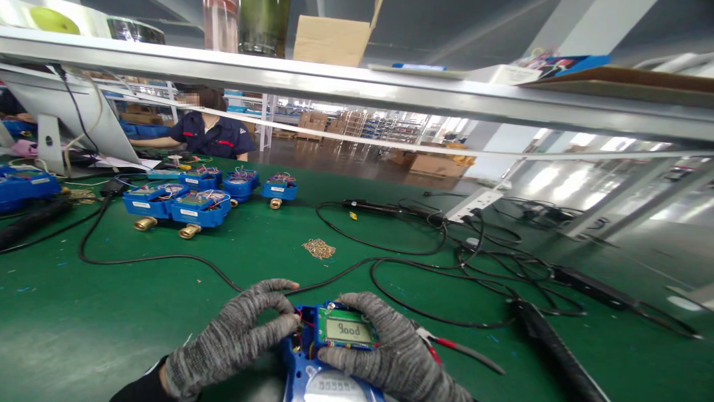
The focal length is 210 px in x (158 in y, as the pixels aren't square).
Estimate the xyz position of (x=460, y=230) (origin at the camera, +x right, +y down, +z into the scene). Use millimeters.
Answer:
(348, 136, 855)

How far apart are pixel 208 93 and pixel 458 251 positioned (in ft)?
5.19

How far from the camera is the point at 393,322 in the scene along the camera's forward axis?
0.23 meters

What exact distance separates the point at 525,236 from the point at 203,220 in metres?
1.14

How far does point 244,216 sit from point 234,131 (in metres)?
1.01

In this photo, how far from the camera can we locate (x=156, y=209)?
15.28 inches

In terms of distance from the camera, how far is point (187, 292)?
29.9cm

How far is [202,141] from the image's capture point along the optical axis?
46.04 inches

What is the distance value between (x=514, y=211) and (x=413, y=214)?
72.5 cm

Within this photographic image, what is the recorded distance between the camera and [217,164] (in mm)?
1267

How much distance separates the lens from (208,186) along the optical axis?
55.2 centimetres

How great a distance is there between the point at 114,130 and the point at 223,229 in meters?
0.60

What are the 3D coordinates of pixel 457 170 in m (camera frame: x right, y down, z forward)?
(2.883, -1.210, 7.246)

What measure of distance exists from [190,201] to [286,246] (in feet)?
0.89

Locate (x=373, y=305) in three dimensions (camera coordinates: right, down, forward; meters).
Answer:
(0.015, 0.153, 0.242)

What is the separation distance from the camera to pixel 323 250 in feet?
1.67

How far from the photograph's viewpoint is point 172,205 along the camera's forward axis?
384 mm

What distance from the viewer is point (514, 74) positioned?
44.3 centimetres
